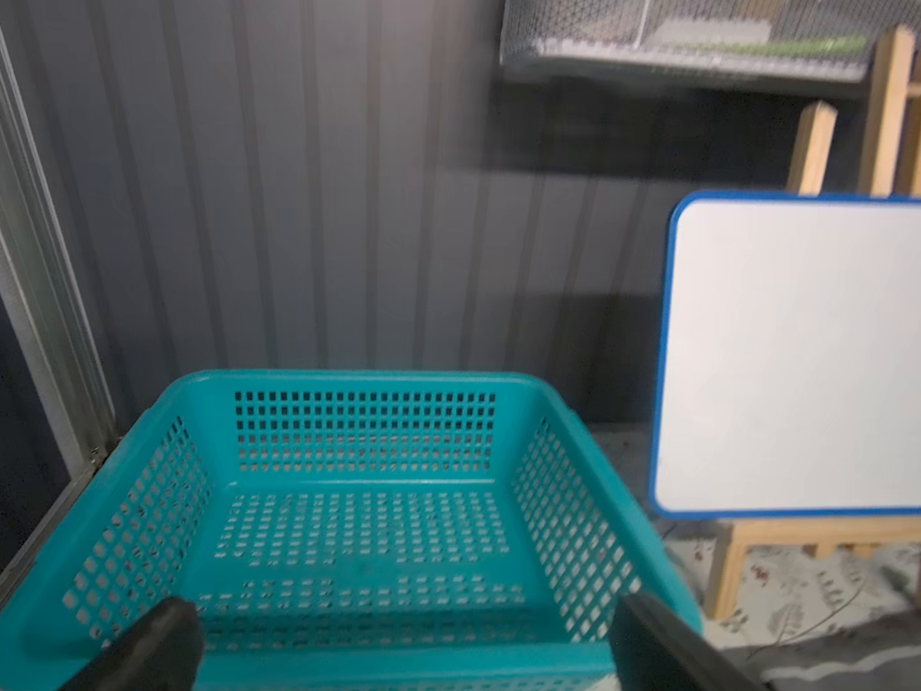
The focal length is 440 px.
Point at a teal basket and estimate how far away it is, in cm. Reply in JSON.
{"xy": [399, 529], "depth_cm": 39.1}
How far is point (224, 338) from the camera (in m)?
0.488
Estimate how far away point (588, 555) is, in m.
0.302
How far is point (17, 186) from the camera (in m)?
0.391
